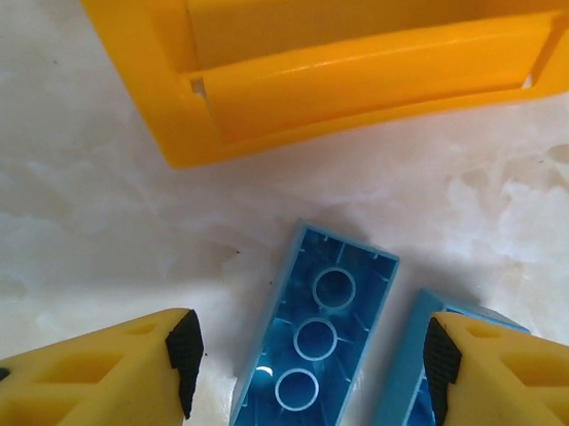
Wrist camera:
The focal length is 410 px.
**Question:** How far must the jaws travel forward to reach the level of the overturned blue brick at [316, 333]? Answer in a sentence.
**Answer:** Along the gripper's pointing direction, the overturned blue brick at [316, 333] lies ahead of the fingertips by 25mm.

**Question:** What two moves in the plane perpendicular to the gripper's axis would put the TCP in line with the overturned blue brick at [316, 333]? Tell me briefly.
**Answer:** The gripper should go 1mm to the right and 28mm down.

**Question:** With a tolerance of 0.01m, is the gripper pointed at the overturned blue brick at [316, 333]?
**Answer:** No

